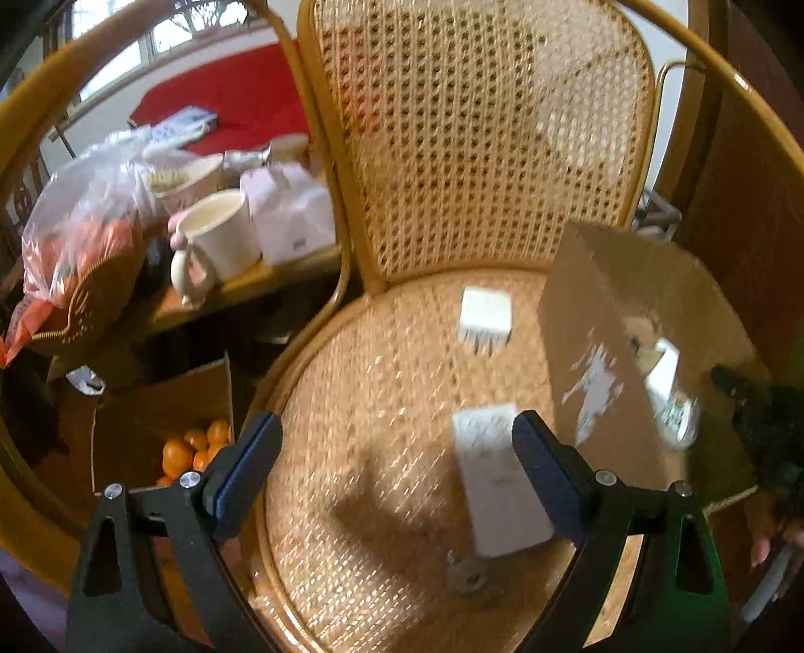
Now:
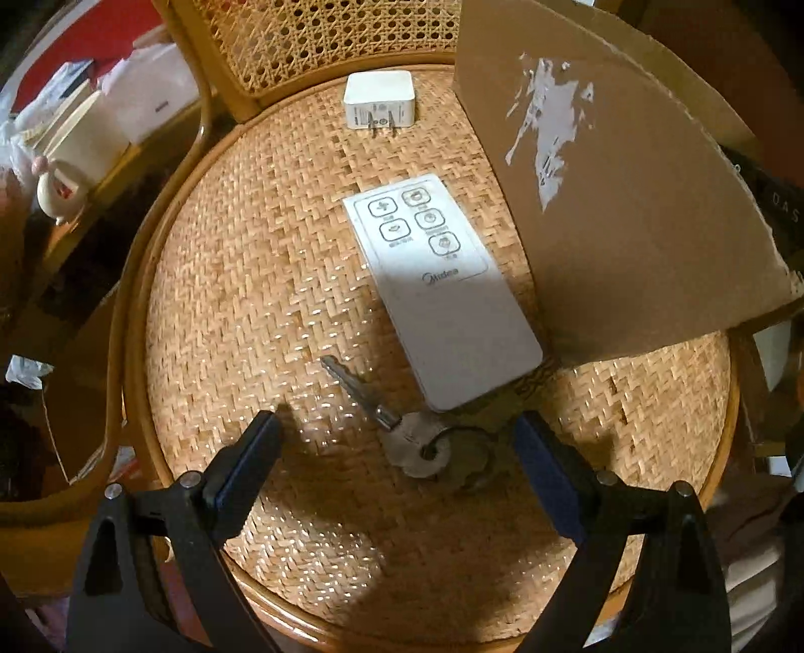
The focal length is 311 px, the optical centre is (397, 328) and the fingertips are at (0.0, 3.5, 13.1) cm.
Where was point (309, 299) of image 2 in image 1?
[416, 474]
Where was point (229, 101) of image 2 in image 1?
[364, 272]
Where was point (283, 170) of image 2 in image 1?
[405, 364]
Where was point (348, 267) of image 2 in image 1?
[446, 461]
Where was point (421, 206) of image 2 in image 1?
[501, 431]
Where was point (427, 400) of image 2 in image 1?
[478, 550]
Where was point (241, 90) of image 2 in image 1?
[377, 270]
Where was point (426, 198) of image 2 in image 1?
[505, 425]
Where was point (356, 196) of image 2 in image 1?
[459, 411]
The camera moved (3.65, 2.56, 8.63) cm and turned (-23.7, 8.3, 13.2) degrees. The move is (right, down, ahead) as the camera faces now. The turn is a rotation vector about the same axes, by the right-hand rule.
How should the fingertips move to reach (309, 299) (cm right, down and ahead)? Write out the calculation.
Match in image 1: (416, 474)
Lens distortion: too large to triangulate
Depth by eye ≈ 14.2 cm
Right of the camera = (x - centre x) · depth / focal length = (309 - 397) · 14.2 / 311 = -4.0 cm
Down from the camera = (y - centre y) · depth / focal length = (299 - 328) · 14.2 / 311 = -1.3 cm
Offset = (right, down, depth) - fingertips = (-4.0, -1.3, 14.2) - (0.0, 3.5, 13.1) = (-4.0, -4.8, 1.1) cm
Between the fingers? no
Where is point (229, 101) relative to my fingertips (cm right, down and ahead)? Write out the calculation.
Match in image 1: (364, 272)
Lens distortion: too large to triangulate
Depth by eye ≈ 17.4 cm
Right of the camera ≈ -13.8 cm
Down from the camera ≈ -18.6 cm
Offset = (right, down, depth) - fingertips = (-13.8, -18.6, 17.4) - (0.0, 3.5, 13.1) = (-13.8, -22.1, 4.3) cm
Between the fingers? no
